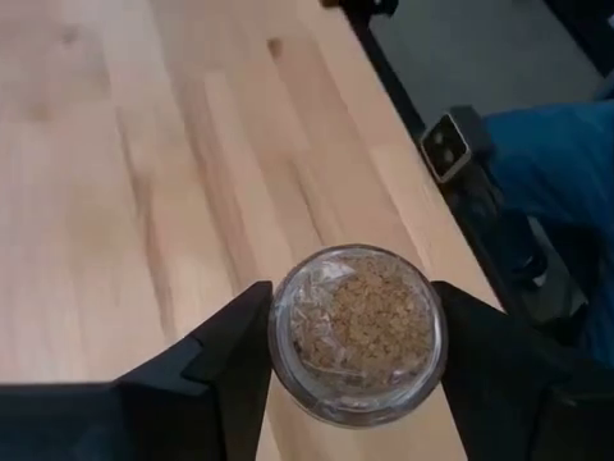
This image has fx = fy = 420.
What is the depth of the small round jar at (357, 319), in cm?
9.0
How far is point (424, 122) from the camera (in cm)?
37.4
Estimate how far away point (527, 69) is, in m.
1.73
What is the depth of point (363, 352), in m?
0.08
